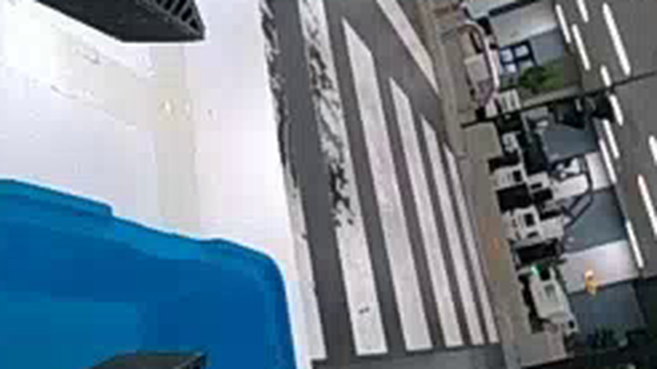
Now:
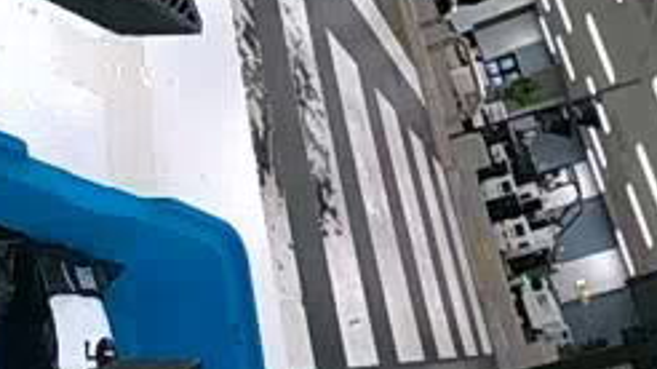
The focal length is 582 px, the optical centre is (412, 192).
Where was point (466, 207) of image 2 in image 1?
[476, 196]
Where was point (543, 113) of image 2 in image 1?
[557, 104]
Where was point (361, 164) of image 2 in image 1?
[374, 154]
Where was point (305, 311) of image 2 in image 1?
[317, 300]
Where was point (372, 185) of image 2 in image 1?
[384, 175]
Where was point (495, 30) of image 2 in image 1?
[510, 17]
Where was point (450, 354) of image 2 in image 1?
[456, 342]
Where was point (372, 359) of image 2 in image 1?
[381, 347]
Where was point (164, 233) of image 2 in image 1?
[214, 269]
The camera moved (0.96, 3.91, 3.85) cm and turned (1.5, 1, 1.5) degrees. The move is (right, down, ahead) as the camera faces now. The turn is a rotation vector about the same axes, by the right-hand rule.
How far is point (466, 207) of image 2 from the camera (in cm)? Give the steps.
Match in image 1: (476, 196)
Lens distortion: small
Without the rotation = (476, 196) rotated by (-1.5, -1, -1.5) degrees = (466, 210)
Disparity in y = 210 - 207 = 3 px, too small to triangulate
Estimated depth: about 756.4 cm
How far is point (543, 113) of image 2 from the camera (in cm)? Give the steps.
Match in image 1: (557, 104)
Lens distortion: small
Without the rotation = (557, 104) rotated by (-1.5, -1, -1.5) degrees = (544, 116)
Disparity in y = 116 - 113 = 3 px, too small to triangulate
Estimated depth: about 700.0 cm
